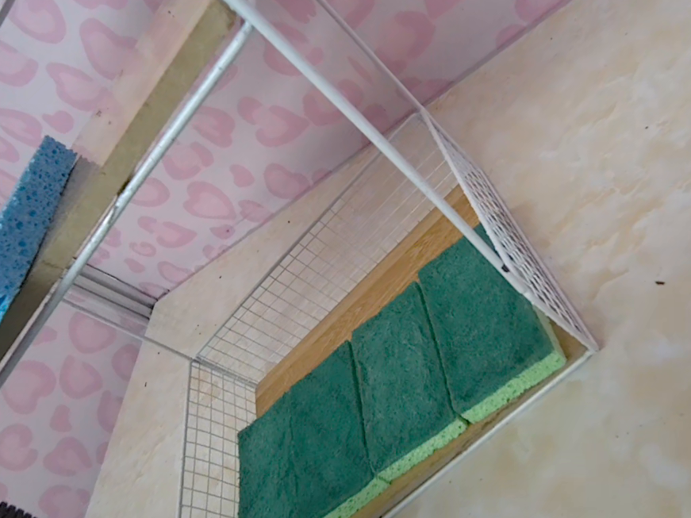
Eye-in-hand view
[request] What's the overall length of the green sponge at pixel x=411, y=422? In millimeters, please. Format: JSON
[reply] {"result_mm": 111}
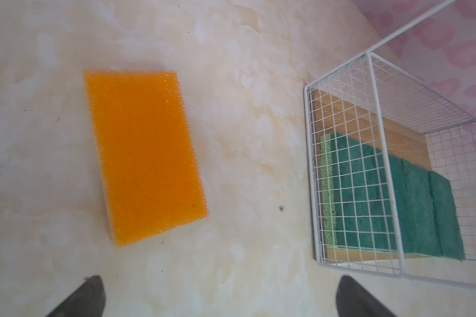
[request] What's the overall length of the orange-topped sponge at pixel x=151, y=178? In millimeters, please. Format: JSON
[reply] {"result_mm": 113}
